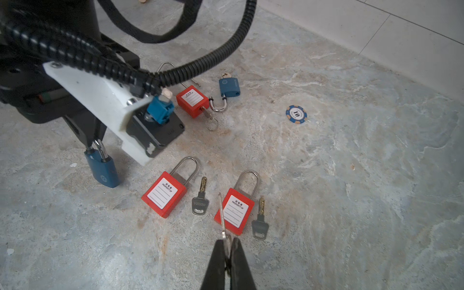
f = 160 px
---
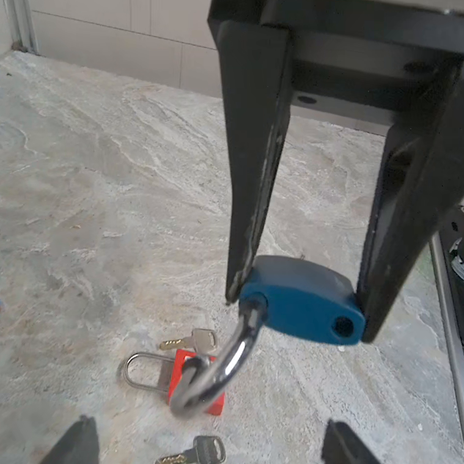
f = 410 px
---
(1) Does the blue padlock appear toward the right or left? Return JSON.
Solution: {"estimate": "right"}
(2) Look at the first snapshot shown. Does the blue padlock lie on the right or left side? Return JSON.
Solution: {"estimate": "left"}
